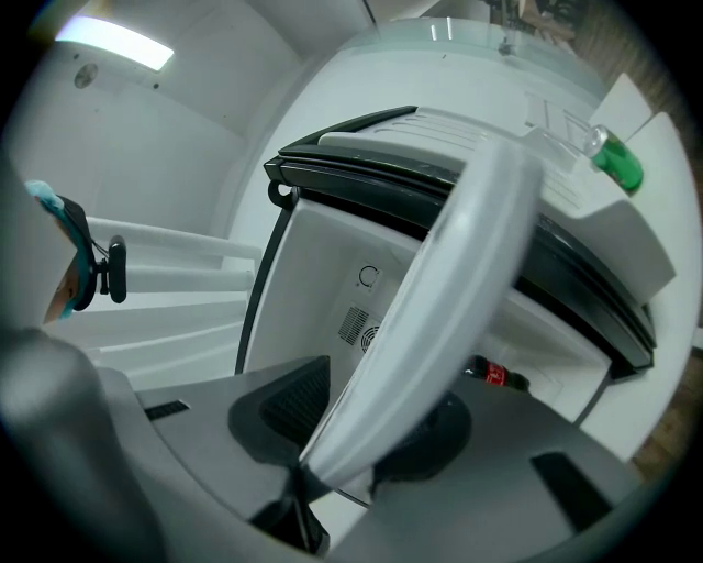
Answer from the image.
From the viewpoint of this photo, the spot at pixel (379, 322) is 343 mm away.
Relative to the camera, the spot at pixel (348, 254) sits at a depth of 331 mm.
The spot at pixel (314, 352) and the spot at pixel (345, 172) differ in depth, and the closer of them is the spot at pixel (345, 172).
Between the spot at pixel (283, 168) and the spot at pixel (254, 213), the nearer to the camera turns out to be the spot at pixel (283, 168).
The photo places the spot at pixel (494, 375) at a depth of 155 mm.
